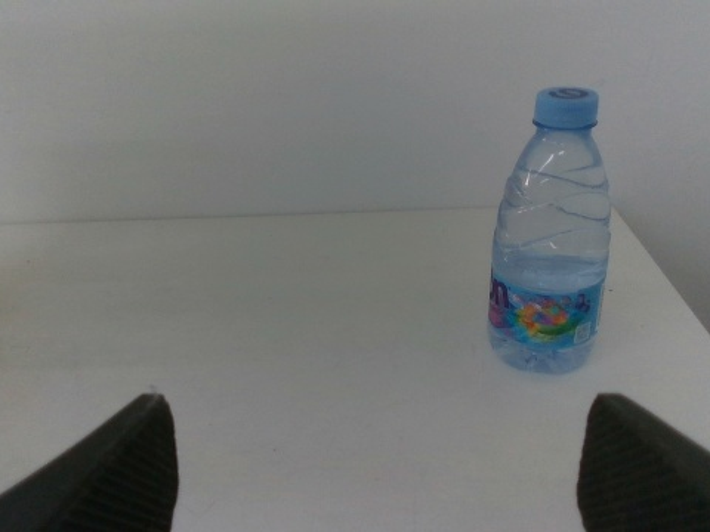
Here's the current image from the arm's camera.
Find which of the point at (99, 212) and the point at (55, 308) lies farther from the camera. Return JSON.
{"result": "point at (99, 212)"}

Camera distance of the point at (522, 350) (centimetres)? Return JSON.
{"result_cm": 40.2}

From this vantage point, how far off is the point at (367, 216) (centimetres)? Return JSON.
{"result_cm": 64.1}

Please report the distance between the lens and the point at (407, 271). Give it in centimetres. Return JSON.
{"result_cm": 54.2}

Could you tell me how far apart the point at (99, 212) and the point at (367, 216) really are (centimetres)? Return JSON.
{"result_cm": 26.6}

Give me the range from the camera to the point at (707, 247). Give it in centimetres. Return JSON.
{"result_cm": 65.6}

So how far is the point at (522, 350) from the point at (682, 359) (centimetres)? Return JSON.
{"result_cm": 11.0}

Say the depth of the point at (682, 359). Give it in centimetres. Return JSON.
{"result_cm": 42.8}

